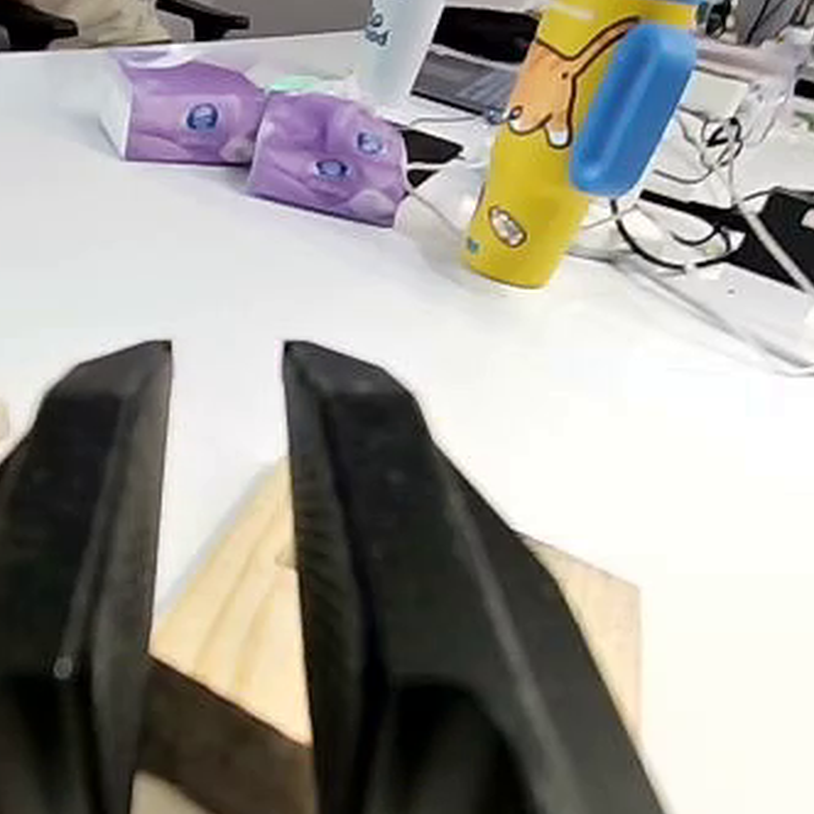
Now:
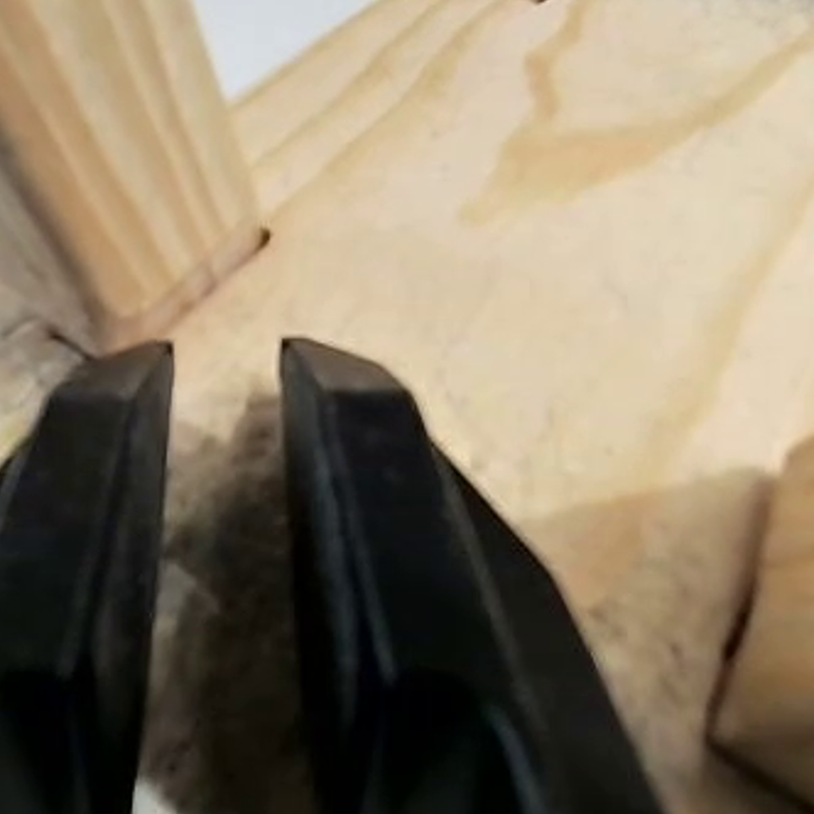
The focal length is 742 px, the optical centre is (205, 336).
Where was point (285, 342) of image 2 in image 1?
on the gripper
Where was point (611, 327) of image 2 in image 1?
out of view
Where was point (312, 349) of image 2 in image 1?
on the gripper
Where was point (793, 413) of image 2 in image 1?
out of view
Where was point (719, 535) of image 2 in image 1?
out of view
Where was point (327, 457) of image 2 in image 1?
on the gripper
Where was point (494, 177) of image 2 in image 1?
hidden
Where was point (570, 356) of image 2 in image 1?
out of view
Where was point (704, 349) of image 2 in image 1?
out of view
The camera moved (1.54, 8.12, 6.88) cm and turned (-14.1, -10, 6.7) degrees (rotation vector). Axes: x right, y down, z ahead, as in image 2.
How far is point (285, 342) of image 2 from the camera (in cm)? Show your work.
Match in image 1: it moves with the camera, so can't triangulate
Estimated depth ≈ 9.7 cm
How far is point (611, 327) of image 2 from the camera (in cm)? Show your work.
Match in image 1: out of view, so can't triangulate
Estimated depth ≈ 11.0 cm
